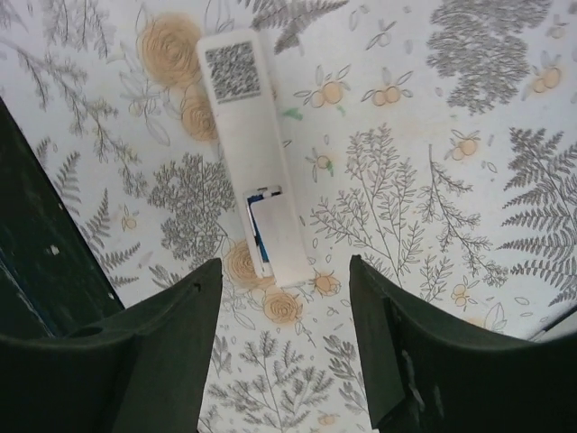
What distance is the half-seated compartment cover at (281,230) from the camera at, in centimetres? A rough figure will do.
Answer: About 22 cm.
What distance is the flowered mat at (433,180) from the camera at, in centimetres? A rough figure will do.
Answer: About 23 cm.
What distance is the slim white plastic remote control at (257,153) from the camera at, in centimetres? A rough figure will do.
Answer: About 21 cm.
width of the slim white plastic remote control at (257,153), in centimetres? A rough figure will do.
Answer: The slim white plastic remote control at (257,153): about 4 cm.
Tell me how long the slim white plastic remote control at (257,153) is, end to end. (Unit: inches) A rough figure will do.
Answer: Looks like 6 in.
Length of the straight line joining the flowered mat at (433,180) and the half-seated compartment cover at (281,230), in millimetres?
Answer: Somewhere around 106 mm.
